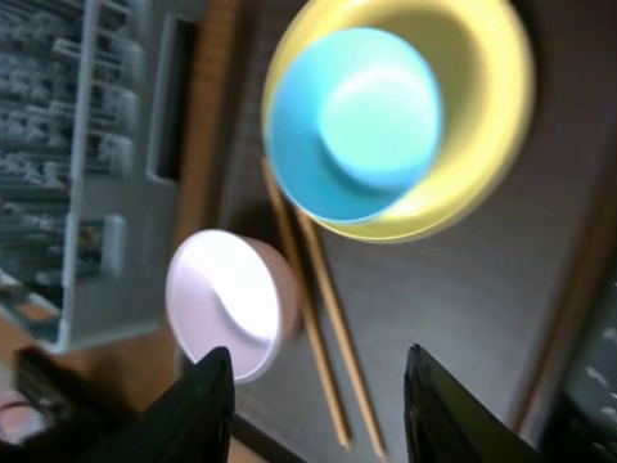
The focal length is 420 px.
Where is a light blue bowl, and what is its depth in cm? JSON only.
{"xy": [356, 116], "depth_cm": 30.4}
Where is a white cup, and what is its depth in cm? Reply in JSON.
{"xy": [230, 281], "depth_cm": 37.6}
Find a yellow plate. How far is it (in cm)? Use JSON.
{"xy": [464, 32], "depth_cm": 26.0}
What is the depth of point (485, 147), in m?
0.256
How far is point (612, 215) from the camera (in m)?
0.229
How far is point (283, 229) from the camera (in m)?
0.344
